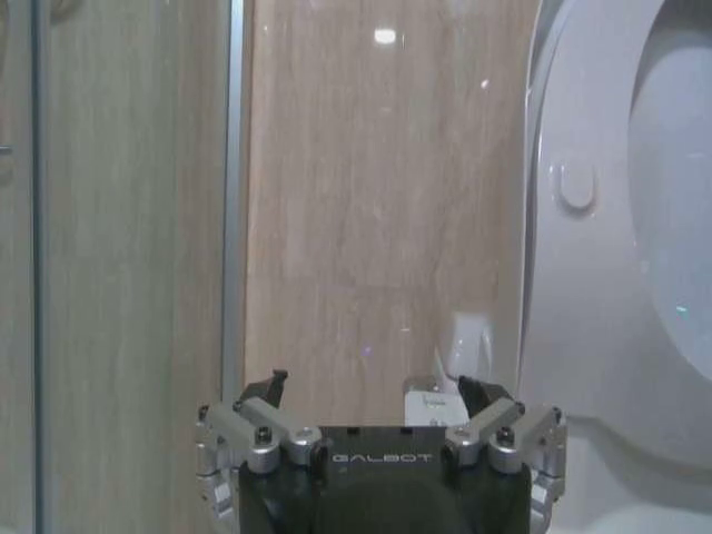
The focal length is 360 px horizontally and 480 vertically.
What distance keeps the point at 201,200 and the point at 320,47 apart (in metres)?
0.308

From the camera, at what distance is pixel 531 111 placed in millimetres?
346

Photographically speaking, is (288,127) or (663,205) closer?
(663,205)

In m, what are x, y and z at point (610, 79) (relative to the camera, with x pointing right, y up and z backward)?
(0.249, 0.142, -0.348)

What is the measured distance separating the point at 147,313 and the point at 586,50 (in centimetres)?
73.8

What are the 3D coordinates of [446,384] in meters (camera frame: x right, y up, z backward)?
(0.128, -0.118, -0.510)

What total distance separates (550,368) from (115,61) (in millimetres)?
830

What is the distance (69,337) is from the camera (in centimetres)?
70.7

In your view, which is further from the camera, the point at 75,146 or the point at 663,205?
the point at 75,146

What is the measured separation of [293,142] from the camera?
688mm

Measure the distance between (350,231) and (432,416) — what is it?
329 millimetres

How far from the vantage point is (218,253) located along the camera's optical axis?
64.9 cm

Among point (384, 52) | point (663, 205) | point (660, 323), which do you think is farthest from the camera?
point (384, 52)

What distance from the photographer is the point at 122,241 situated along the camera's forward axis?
69.3 cm

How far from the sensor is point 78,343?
710mm

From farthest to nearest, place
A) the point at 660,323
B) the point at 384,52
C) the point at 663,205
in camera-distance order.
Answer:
the point at 384,52
the point at 663,205
the point at 660,323

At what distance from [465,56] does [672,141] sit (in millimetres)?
377

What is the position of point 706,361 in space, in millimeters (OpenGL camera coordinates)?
(337, -63, -342)

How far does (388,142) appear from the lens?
685mm

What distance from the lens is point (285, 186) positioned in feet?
2.258

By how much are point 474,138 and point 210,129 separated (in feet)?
1.594

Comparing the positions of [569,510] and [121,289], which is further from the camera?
[121,289]

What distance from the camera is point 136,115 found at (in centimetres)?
69.1
